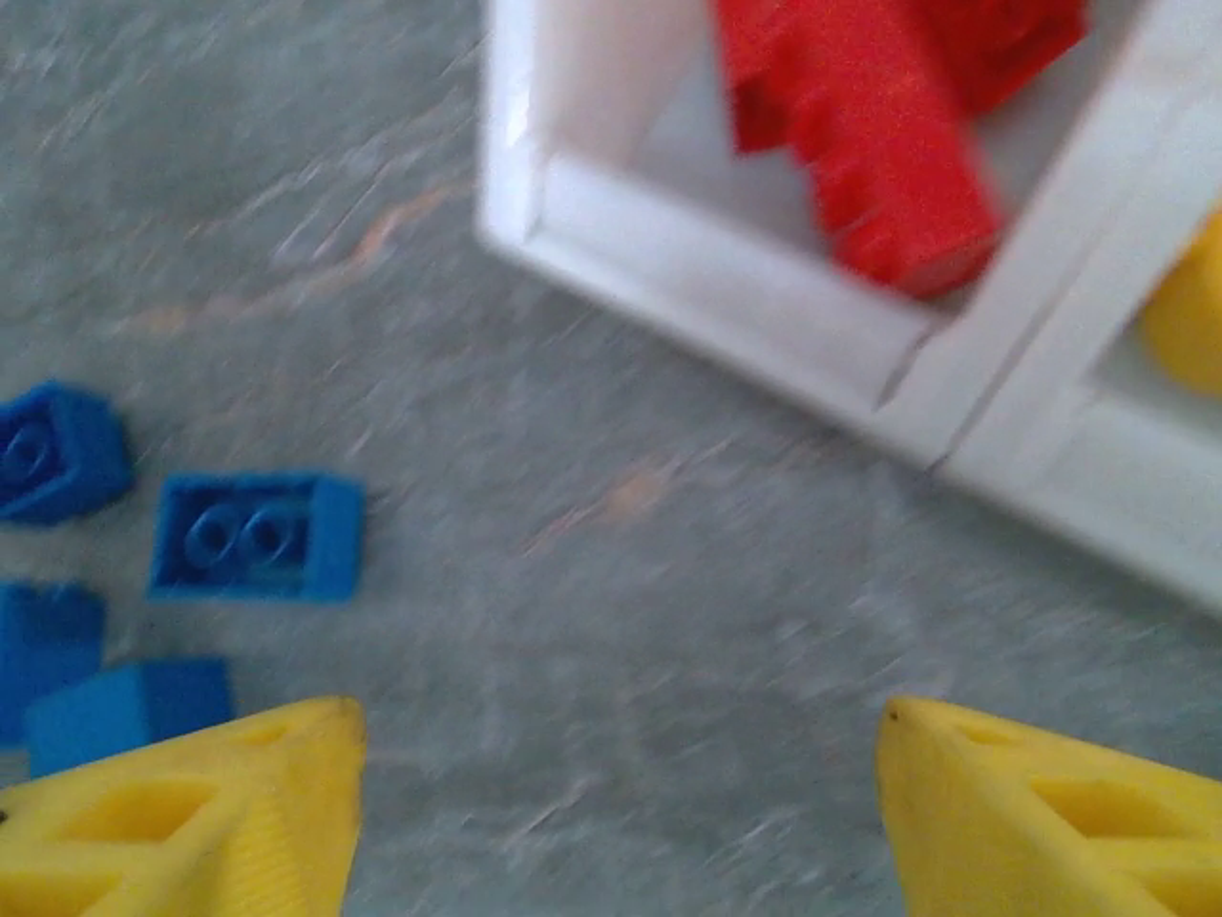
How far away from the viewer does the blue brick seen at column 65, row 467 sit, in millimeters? 216 mm
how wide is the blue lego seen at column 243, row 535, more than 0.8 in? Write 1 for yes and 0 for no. 1
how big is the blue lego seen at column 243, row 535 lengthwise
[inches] 2.0 in
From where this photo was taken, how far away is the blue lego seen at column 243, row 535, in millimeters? 191 mm
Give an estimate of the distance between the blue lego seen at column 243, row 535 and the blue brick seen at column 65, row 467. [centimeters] 7.2 cm
